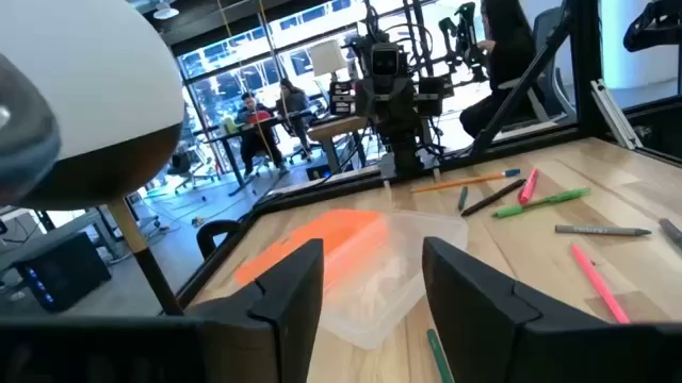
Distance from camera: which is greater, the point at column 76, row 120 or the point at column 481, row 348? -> point at column 76, row 120
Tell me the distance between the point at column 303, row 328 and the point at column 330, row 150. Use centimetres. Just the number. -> 200.7
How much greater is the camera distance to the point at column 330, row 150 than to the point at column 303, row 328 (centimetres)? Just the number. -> 198.4
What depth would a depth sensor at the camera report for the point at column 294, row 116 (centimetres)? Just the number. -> 352.5
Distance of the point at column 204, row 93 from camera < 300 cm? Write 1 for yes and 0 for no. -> 0
